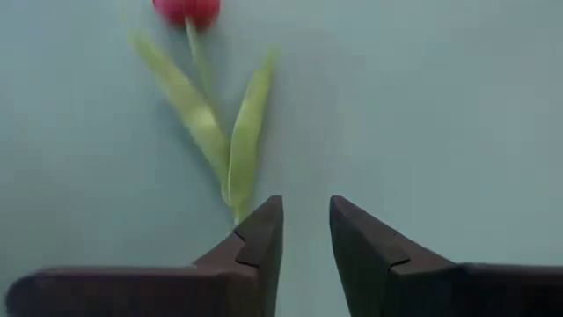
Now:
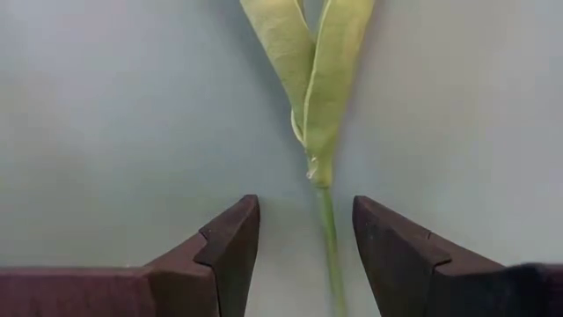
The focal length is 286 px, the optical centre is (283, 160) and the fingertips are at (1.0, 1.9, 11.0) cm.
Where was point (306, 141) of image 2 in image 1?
[230, 202]
